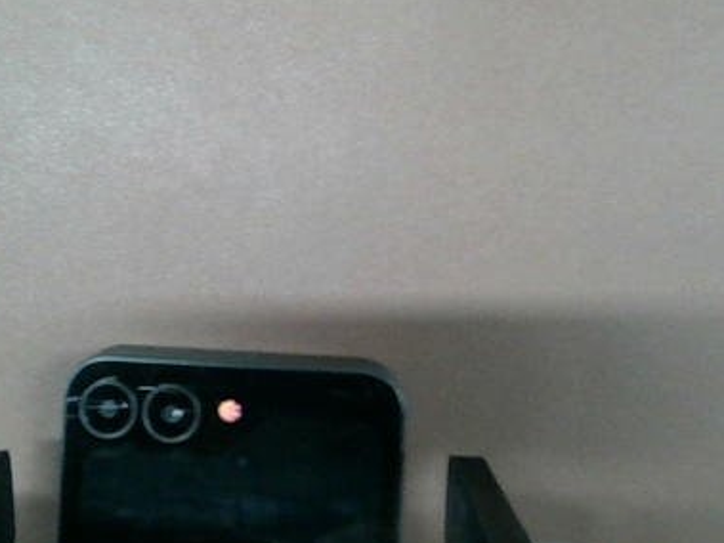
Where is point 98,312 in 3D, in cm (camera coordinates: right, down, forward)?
(-6.0, 0.9, 16.5)

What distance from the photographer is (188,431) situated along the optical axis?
151mm

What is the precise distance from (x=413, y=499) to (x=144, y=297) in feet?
0.247

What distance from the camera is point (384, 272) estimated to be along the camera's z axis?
6.64 inches

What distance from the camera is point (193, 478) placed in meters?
0.151

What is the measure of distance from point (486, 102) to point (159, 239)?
8.1 cm

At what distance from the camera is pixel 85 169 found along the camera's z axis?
164mm

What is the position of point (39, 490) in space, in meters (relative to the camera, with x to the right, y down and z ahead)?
(-0.074, 0.050, 0.166)

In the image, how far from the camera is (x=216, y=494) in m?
0.152

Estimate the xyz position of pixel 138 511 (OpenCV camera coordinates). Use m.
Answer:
(-0.046, 0.049, 0.151)

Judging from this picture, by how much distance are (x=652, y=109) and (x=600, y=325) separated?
5.0cm

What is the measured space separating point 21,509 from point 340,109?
0.116 m

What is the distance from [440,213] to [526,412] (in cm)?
4.8

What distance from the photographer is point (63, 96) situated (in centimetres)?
16.2

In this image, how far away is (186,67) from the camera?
16.4cm

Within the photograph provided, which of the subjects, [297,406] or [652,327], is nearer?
[297,406]

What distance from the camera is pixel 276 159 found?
0.545 feet

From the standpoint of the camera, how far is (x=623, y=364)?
6.81 inches
